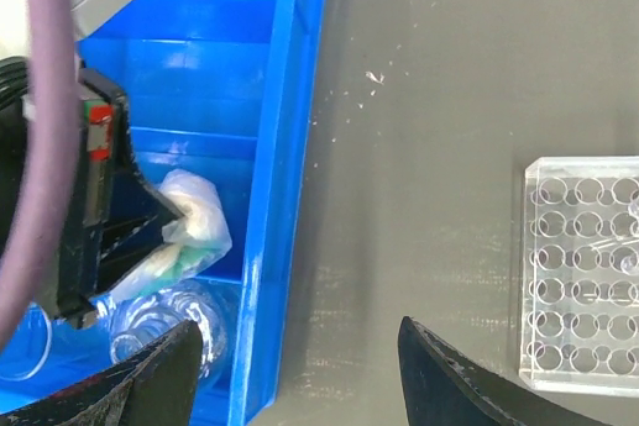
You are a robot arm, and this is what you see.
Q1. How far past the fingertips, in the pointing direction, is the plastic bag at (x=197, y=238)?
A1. roughly 10.6 centimeters

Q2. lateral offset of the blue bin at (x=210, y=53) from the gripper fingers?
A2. left 6.7 centimeters

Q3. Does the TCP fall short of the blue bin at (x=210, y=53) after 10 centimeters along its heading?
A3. yes

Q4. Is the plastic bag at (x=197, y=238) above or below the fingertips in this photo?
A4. above

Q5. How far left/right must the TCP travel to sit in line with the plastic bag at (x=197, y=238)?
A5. left 6.0 centimeters

